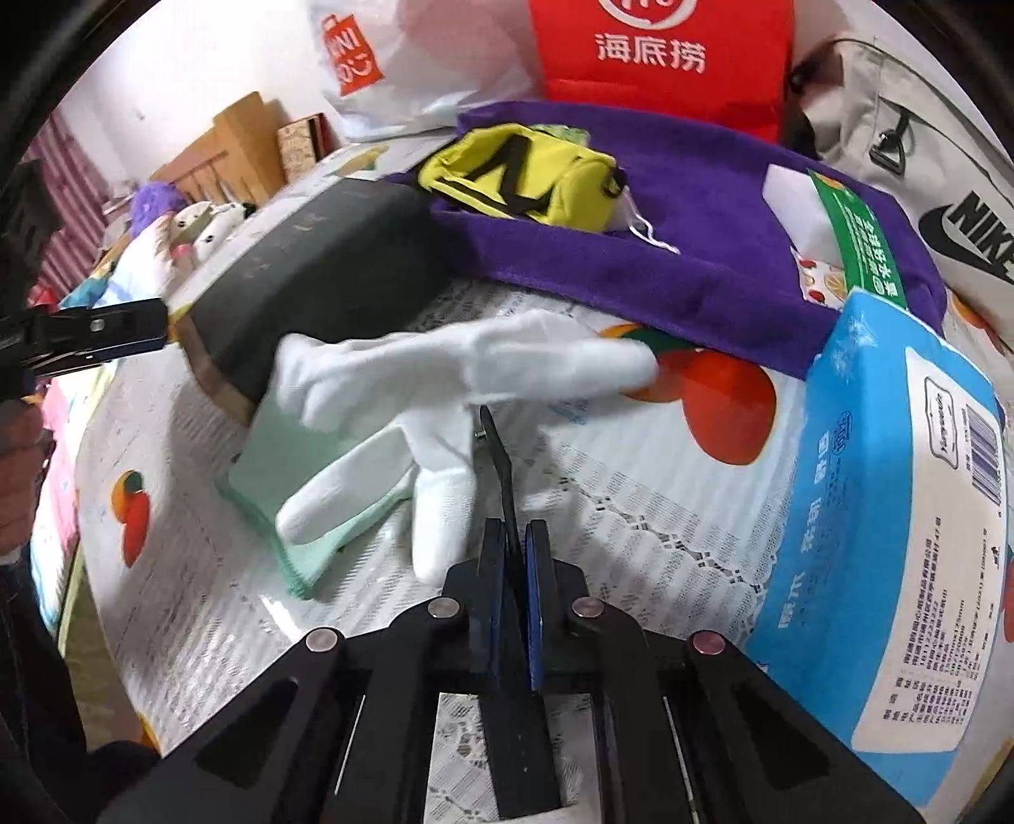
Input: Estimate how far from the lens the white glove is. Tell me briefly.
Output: Roughly 4.9 inches from the viewpoint.
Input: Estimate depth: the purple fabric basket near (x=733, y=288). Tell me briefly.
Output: Estimated at 4.8 inches.
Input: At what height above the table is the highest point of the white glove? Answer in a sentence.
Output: Its top is 1.9 inches up.
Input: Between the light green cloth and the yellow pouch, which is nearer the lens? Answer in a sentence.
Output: The light green cloth is closest.
